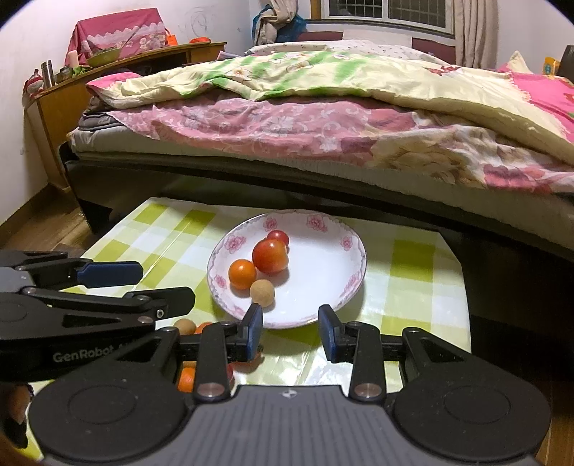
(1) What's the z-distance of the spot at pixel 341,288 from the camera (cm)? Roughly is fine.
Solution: 28 centimetres.
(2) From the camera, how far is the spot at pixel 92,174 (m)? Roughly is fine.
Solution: 0.60 metres.
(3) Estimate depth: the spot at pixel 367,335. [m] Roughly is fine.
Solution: 0.09 metres.
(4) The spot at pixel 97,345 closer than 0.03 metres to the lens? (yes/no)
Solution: No.
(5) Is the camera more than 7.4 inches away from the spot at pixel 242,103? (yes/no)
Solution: Yes.
